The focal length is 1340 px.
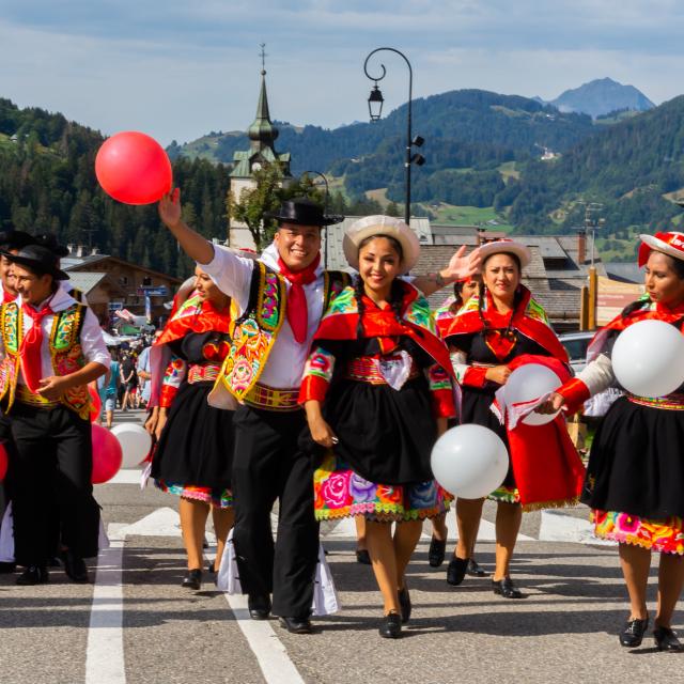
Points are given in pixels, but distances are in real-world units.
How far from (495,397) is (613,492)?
177 cm

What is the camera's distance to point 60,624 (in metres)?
6.61

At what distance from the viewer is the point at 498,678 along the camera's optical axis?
5.54 meters

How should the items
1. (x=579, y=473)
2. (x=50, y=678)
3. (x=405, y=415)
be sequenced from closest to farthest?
1. (x=50, y=678)
2. (x=405, y=415)
3. (x=579, y=473)

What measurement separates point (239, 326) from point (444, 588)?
2.33m

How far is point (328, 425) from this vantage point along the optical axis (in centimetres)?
639

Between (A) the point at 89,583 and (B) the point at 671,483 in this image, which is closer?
(B) the point at 671,483

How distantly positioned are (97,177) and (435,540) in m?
3.93

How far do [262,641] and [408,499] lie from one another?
97cm

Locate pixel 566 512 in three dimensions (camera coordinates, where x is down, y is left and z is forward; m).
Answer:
(1.53, -2.02, 12.02)

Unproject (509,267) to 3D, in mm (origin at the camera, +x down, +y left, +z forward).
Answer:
(-430, -968, 7734)

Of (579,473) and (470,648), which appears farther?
(579,473)

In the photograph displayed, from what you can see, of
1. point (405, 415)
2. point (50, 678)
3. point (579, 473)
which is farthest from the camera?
point (579, 473)

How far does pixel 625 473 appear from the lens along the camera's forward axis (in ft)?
20.2

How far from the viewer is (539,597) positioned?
7727 mm

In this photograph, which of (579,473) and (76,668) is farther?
(579,473)

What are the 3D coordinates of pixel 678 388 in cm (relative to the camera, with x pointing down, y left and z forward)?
(21, -153, 610)

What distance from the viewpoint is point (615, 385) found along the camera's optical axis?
682cm

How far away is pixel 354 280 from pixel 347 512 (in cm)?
119

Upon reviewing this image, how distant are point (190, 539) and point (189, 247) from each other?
2472 mm

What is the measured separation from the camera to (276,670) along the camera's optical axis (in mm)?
5645

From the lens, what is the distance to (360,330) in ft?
21.1

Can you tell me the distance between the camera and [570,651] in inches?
241
